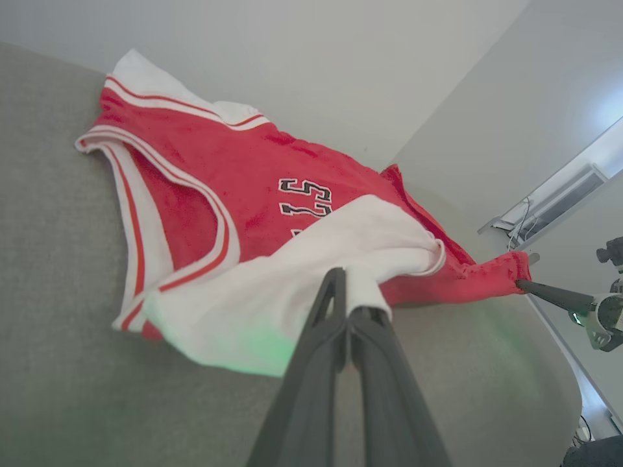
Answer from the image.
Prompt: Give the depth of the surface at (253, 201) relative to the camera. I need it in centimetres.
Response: 27.1 cm.

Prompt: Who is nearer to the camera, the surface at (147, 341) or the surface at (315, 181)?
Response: The surface at (147, 341), by the look of it.

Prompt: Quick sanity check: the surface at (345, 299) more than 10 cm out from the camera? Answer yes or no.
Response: no

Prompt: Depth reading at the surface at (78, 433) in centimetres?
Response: Around 14.2 cm.

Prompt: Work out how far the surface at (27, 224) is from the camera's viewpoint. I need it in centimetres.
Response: Estimated at 18.3 cm.

